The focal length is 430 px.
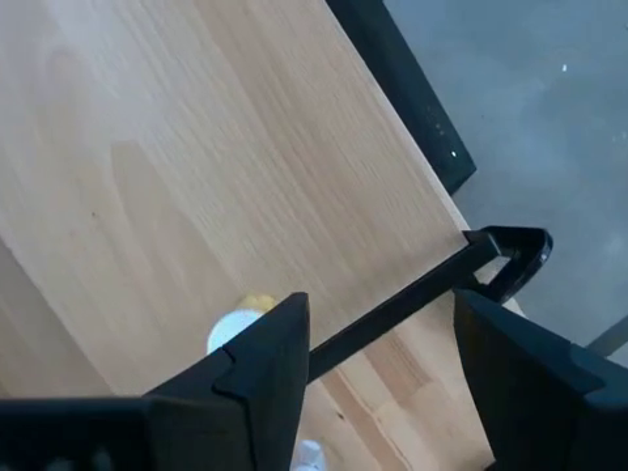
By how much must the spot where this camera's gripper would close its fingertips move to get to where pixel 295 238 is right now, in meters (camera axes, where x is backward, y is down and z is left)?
(-0.114, -0.017, 0.029)

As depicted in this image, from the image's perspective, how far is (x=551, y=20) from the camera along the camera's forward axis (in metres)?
1.196

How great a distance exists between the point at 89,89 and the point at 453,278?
0.647ft

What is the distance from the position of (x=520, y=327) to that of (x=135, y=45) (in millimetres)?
217

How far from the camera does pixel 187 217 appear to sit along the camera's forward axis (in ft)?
0.720

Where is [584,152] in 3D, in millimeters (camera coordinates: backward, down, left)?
(-1215, -252, -819)

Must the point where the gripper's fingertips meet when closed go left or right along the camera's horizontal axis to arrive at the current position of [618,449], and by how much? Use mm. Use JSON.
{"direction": "right", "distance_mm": 18}

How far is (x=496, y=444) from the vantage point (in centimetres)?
8.2

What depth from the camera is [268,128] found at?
22.0 centimetres

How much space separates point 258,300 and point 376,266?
6.4 centimetres

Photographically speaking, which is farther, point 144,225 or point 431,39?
point 431,39

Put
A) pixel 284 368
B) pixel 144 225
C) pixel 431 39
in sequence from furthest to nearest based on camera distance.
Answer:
pixel 431 39 → pixel 144 225 → pixel 284 368

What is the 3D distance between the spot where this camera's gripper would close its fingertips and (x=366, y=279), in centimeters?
11.6

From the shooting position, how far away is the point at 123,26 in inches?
8.44

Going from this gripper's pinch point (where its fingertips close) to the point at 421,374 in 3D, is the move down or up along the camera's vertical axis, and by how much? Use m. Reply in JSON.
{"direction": "down", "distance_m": 0.109}

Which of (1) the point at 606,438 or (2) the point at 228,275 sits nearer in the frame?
(1) the point at 606,438

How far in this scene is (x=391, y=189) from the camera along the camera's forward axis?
8.76 inches

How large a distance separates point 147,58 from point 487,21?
49.35 inches

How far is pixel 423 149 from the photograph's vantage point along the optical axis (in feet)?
2.326

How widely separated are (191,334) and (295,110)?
0.126 m

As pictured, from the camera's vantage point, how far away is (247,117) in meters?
0.219

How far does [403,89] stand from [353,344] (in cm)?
61.1

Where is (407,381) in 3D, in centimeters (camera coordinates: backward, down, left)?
(-38.0, 13.3, -8.6)

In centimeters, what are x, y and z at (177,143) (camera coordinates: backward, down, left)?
(-21.8, -4.6, 6.8)

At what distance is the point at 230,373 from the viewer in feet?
0.216

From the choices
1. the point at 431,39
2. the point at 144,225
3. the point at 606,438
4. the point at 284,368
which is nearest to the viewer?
the point at 606,438

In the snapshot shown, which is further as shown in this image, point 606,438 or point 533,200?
point 533,200
